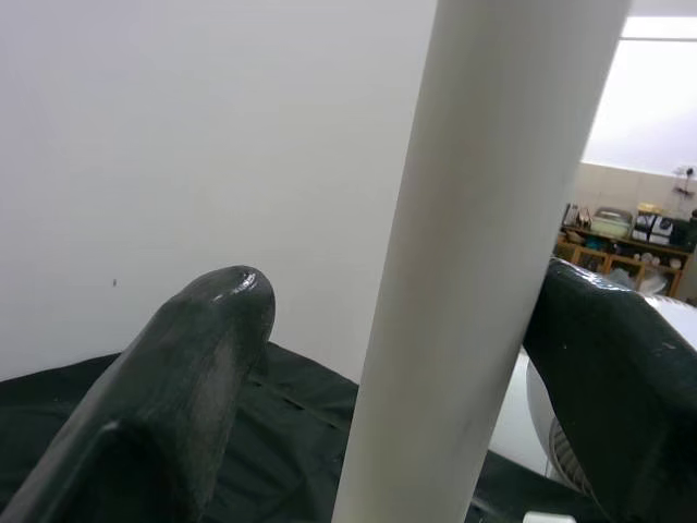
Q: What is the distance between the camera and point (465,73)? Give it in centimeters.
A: 6.7
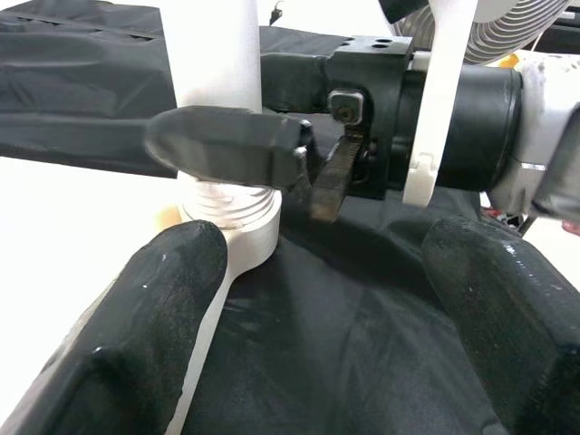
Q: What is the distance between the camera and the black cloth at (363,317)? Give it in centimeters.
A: 19.5
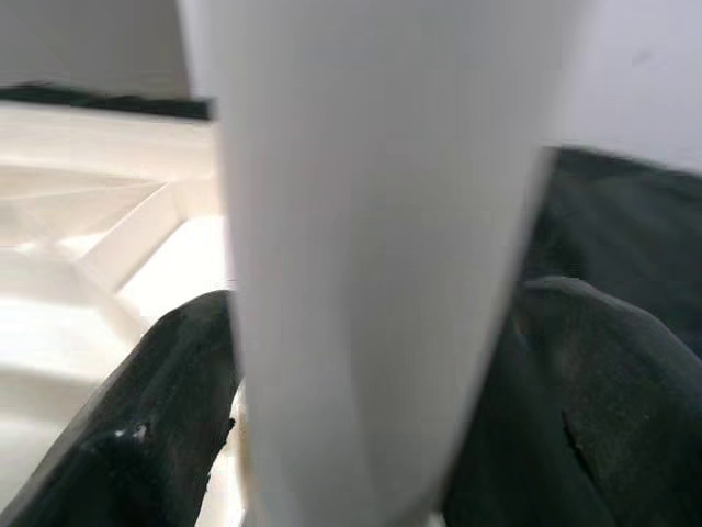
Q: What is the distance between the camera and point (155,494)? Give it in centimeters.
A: 5.9
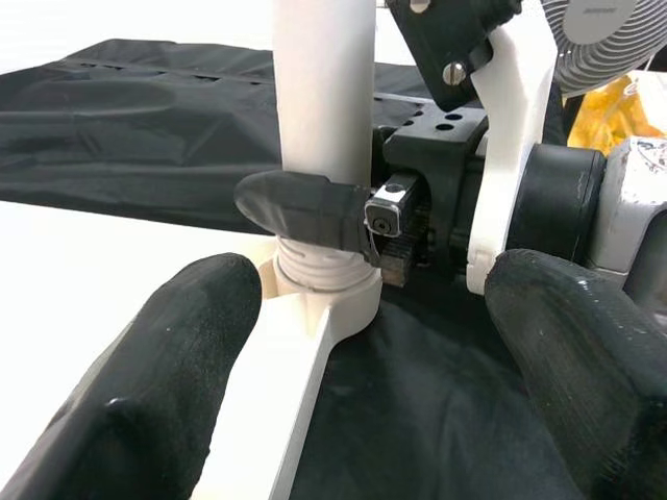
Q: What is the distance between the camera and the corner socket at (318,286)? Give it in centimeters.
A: 17.2
